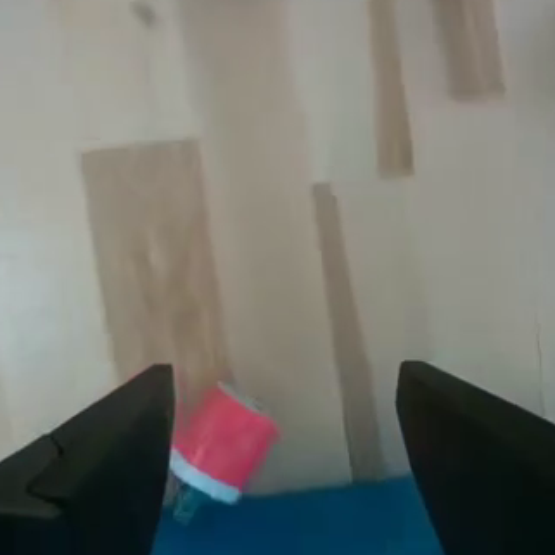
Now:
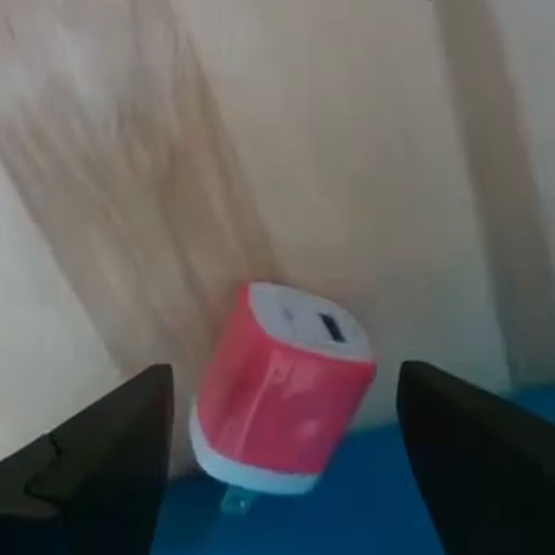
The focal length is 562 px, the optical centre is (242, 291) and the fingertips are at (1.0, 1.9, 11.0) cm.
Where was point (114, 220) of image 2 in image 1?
[150, 331]
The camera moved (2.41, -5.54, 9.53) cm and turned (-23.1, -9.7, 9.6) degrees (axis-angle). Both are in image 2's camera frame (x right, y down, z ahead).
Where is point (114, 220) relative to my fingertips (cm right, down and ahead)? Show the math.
Same point in image 1: (150, 331)
Lens distortion: small
Corrected for the turn = (150, 331) rotated by (23.1, 9.7, -9.6) degrees = (233, 106)
Shift in x = 233 − 114 = 119 px
Pixels from centre = 233 − 242 = -9 px
Depth = (focal length × move right − pixels from centre × move ahead) / shift = (562 × 2.41 − (-9) × 9.53) / 119 = (1354.42 − (-85.77)) / 119 = 1440.19 / 119 = 12.1 cm
Right of the camera = (x − centre x) × depth / focal length = (114 − 242) × 12.1 / 562 = -2.8 cm
Down from the camera = (y − centre y) × depth / focal length = (220 − 291) × 12.1 / 562 = -1.5 cm
From the fingertips = (right, down, depth) − fingertips = (-2.8, -1.5, 12.1) − (1.0, 1.9, 11.0) = (-3.8, -3.4, 1.1) cm
Between the fingers? no
